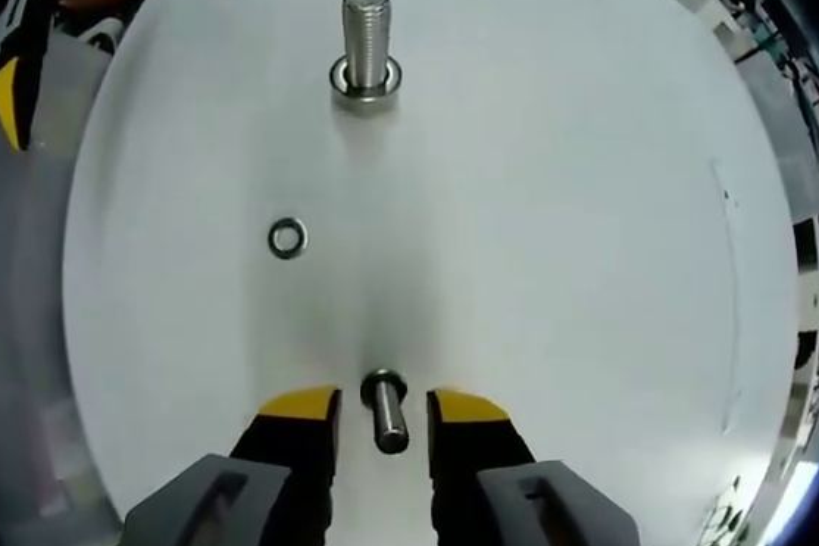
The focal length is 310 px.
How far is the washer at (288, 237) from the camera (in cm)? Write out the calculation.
True span ~ 1.9 cm
Endpoints: (288, 218), (288, 259)
Span in pixels = 259 - 218 = 41 px
Distance = focal length * true span / span in pixels = 310 * 1.9 / 41 = 14.4 cm
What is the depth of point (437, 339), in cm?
13.5
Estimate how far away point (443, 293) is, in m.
0.138
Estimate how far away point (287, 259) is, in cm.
14.1
